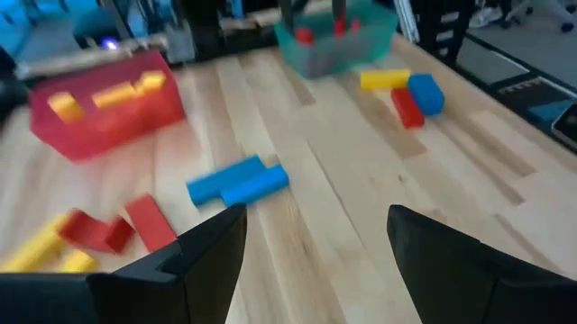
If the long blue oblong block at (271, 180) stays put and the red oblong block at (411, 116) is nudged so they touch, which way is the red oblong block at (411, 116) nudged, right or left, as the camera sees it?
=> left
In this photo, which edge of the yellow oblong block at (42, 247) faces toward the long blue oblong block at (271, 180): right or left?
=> right
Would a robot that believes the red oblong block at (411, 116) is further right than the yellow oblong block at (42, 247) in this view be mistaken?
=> no
